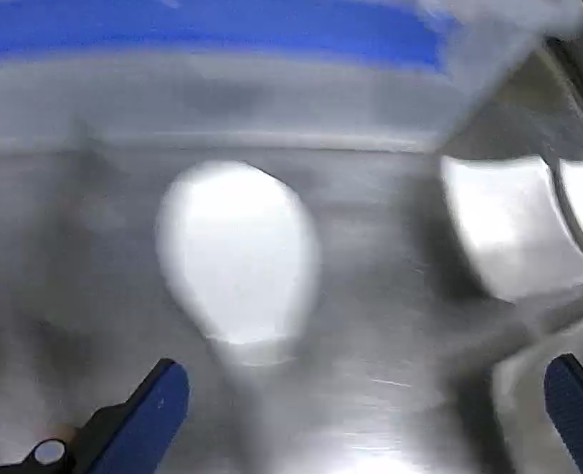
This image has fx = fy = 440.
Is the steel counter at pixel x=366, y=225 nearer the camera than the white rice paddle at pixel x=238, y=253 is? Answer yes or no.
no
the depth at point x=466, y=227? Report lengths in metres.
0.240
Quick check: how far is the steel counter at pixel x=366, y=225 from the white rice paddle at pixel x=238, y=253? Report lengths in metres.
0.079
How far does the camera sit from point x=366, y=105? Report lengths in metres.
0.244
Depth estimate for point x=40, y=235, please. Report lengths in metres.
0.213
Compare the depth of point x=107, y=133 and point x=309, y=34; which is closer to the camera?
point x=309, y=34
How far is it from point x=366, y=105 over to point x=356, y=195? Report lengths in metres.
0.053
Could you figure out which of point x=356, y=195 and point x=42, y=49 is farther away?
point x=356, y=195
